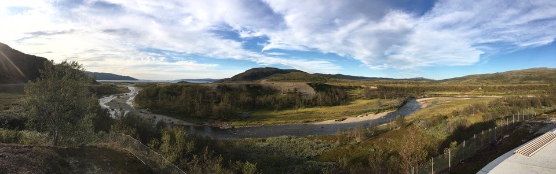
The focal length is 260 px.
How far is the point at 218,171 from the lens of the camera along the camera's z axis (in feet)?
64.8

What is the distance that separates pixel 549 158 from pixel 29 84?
37658 mm

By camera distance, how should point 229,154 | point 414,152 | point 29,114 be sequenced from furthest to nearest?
point 229,154
point 414,152
point 29,114

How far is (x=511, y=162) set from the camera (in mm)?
18188

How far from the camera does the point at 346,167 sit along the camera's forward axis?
1160 inches

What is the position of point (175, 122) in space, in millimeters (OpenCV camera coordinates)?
(-30366, 10495, 76688)

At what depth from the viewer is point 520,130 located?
28.5m

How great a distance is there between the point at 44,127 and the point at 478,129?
159 ft

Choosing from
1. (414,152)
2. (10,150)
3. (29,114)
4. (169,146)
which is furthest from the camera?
(169,146)

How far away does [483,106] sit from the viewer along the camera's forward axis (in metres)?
53.7

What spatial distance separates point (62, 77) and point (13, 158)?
7.97 meters

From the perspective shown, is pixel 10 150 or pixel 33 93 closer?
pixel 10 150

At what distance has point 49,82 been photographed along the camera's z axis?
17.7 meters

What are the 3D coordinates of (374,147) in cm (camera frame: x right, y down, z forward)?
(1468, 917, 3931)

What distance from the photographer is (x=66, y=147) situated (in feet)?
48.0

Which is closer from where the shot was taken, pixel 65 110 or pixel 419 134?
pixel 65 110

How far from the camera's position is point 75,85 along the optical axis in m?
18.8

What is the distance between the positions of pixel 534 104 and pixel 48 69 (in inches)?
3122

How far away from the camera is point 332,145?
4319 cm

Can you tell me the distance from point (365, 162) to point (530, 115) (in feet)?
97.7

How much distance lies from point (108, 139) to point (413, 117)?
67135mm

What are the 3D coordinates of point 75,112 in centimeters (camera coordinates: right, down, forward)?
(-1516, 191, 1933)

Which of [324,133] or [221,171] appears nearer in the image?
[221,171]
